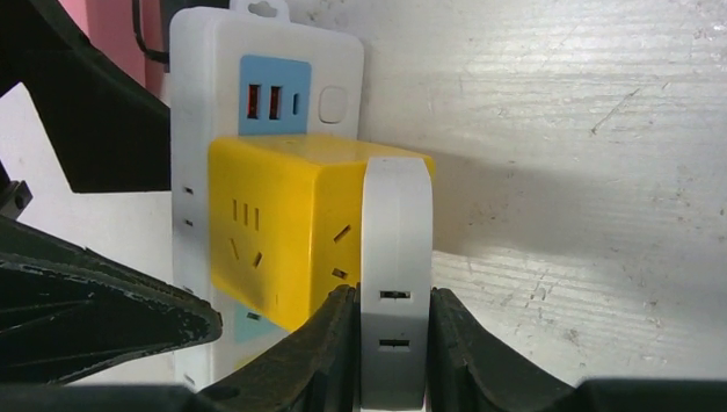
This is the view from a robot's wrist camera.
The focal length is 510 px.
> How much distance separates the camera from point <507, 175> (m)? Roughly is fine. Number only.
0.21
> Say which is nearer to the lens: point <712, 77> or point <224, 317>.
point <712, 77>
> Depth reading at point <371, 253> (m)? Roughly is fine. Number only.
0.12
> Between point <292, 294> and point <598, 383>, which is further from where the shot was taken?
point <292, 294>
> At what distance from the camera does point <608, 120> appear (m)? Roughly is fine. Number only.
0.18
